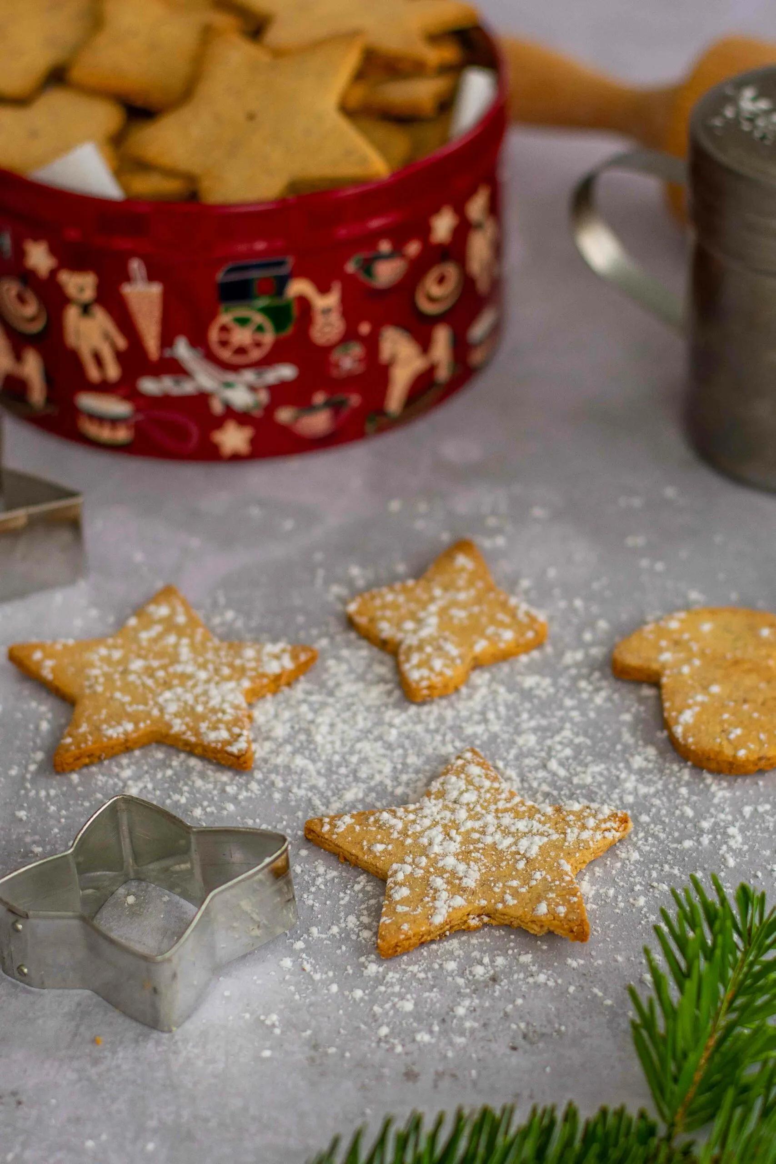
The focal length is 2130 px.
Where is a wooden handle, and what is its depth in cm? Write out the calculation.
Pixel: (579, 94)
Edge pixels: (510, 71), (663, 122)
Size in the image = √((663 - 510)² + (122 - 71)²) = 161 px
True size ≈ 5.3 cm
Distance from the camera = focal length · true size / size in the image = 2130 · 5.3 / 161 = 70.1 cm
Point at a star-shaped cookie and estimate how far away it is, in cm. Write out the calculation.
Pixel: (473, 857)
Edge pixels: (307, 838), (624, 836)
Size in the image = √((624 - 307)² + (838 - 836)²) = 317 px
True size ≈ 7.3 cm
Distance from the camera = focal length · true size / size in the image = 2130 · 7.3 / 317 = 49.1 cm
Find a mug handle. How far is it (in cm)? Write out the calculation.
Pixel: (608, 242)
Edge pixels: (613, 158), (653, 314)
Size in the image = √((653 - 613)² + (314 - 158)²) = 161 px
True size ≈ 4.7 cm
Distance from the camera = focal length · true size / size in the image = 2130 · 4.7 / 161 = 62.2 cm
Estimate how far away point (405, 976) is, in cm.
47.8
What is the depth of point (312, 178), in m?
0.57
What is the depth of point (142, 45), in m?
0.59
